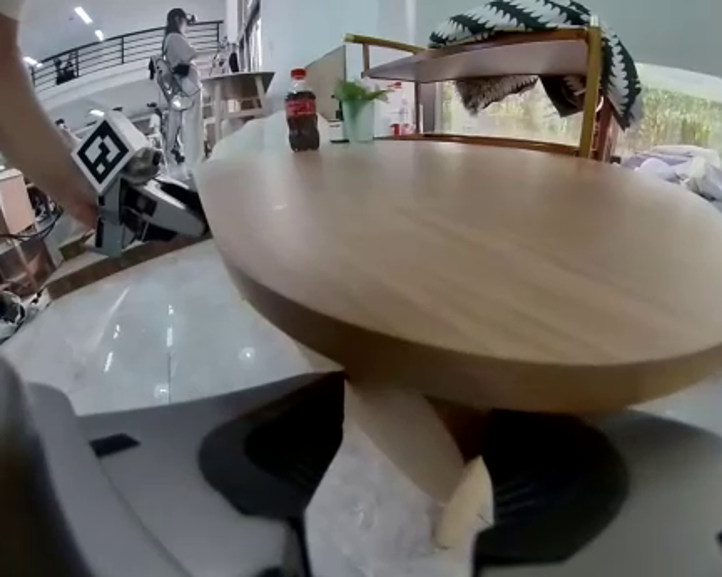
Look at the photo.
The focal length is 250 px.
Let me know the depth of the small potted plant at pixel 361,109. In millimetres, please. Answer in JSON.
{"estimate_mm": 502}

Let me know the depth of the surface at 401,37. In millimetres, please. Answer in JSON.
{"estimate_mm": 888}

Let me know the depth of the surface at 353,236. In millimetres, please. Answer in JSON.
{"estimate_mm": 81}

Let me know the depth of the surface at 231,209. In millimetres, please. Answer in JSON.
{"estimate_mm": 128}

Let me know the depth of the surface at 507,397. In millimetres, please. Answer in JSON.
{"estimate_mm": 42}

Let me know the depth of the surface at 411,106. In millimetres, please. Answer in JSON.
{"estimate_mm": 1002}

